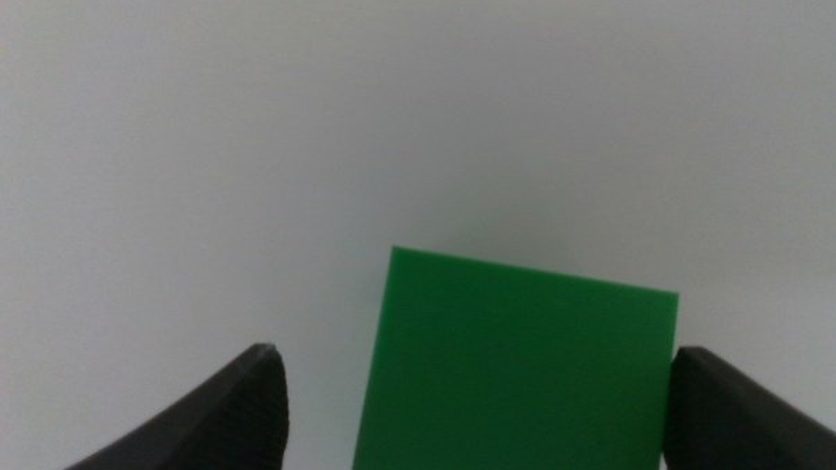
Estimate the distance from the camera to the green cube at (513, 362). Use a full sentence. The green cube at (513, 362) is at a depth of 11 cm.
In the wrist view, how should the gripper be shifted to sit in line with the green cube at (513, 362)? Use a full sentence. The sideways and vertical offset from the gripper's axis to the green cube at (513, 362) is 1 cm right and 1 cm up.
